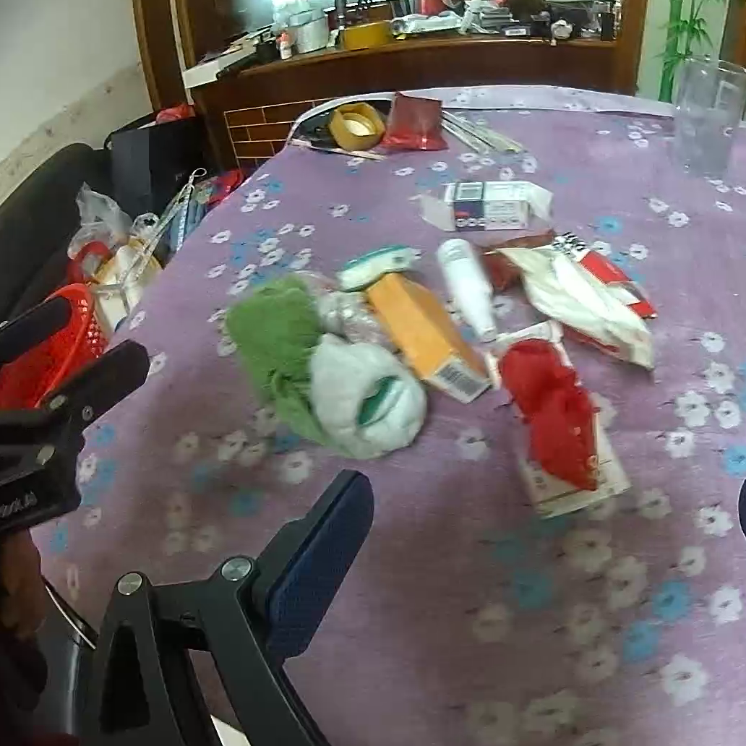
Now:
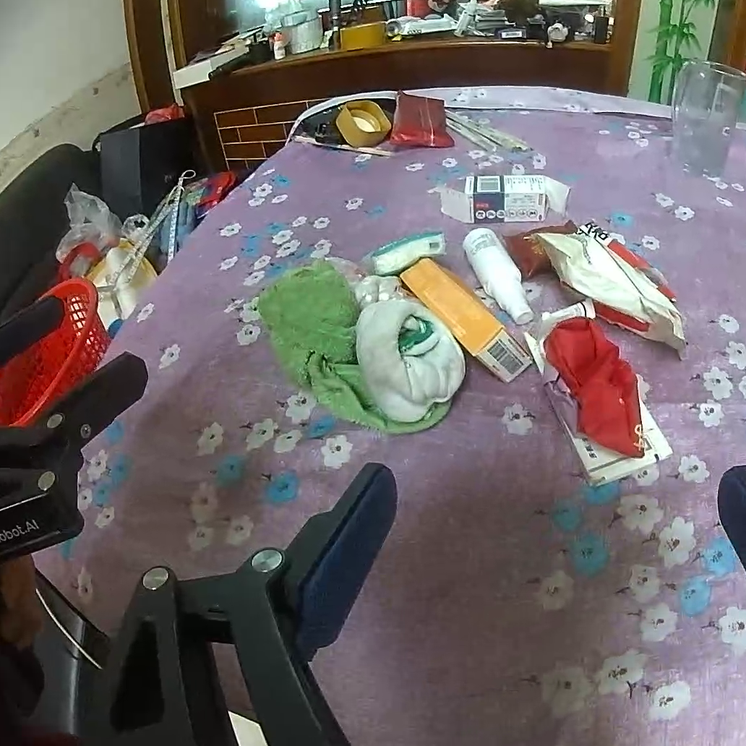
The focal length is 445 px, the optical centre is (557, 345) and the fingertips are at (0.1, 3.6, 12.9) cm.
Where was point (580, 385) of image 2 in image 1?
[533, 411]
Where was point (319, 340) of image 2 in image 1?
[280, 359]
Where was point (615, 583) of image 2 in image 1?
[555, 621]
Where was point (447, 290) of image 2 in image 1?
[405, 309]
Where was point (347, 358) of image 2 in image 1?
[308, 377]
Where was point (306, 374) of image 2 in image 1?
[268, 391]
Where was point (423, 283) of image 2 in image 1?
[384, 300]
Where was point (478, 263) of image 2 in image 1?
[449, 275]
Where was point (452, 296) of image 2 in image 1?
[409, 316]
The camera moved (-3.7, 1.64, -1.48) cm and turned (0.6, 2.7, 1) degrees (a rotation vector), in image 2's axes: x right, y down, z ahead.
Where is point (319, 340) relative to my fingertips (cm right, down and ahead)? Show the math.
Match in image 1: (280, 359)
Lens distortion: too large to triangulate
Estimated depth ≈ 23.5 cm
Right of the camera ≈ -14.0 cm
Down from the camera ≈ -0.2 cm
From the fingertips = (right, down, depth) - fingertips = (-14.0, -0.2, 23.5) - (0.1, 3.6, 12.9) = (-14.1, -3.8, 10.6) cm
Between the fingers? no
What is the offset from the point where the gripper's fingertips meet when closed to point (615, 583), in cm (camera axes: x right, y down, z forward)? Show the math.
Match in image 1: (555, 621)
Lens distortion: too large to triangulate
Estimated depth ≈ 20.0 cm
Right of the camera ≈ 2.9 cm
Down from the camera ≈ 12.1 cm
From the fingertips = (right, down, depth) - fingertips = (2.9, 12.1, 20.0) - (0.1, 3.6, 12.9) = (2.8, 8.5, 7.1) cm
Between the fingers? no
